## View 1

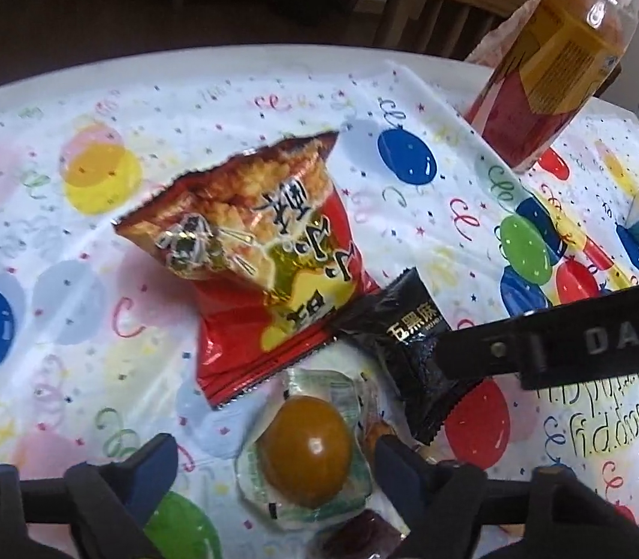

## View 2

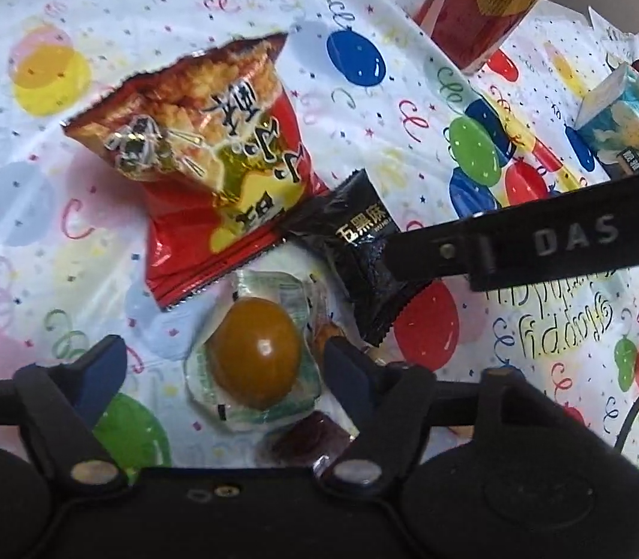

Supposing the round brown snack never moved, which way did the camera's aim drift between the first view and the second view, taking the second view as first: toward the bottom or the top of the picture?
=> the top
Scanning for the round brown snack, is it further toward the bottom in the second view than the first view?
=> no
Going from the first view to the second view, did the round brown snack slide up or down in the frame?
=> up
